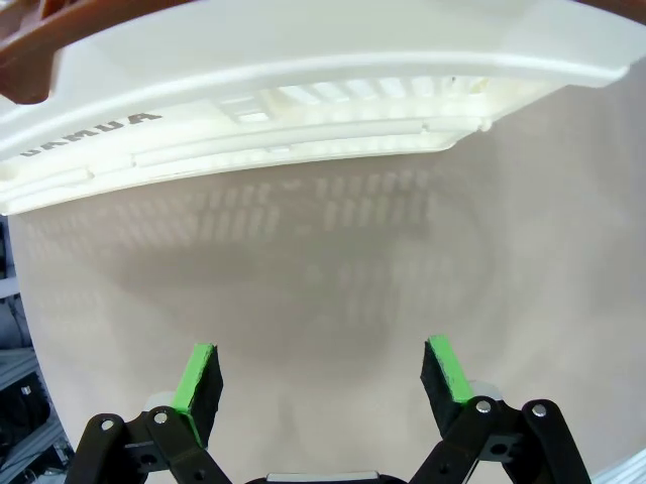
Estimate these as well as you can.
The cream-white slotted plastic Shopping basket at column 333, row 62 or the plain beige tabletop at column 323, row 292, farther from camera? Answer: the plain beige tabletop
What's the front-to-back distance from the surface at column 534, row 255 to the surface at column 20, row 363, relative to the camera? Answer: about 0.737m
Camera distance of the surface at column 534, row 126? Answer: about 0.230m
Tell me the distance from the camera to the surface at column 202, row 251. Answer: about 0.244m
What is the Euclidean distance between the cream-white slotted plastic Shopping basket at column 333, row 62 and the plain beige tabletop at column 323, row 292? Answer: about 0.190m
Where along the depth axis is the surface at column 325, row 161, counting from the camera? Answer: about 0.237m
Is the surface at column 392, row 341 less than 0.6m from the camera? Reply YES or NO. Answer: YES
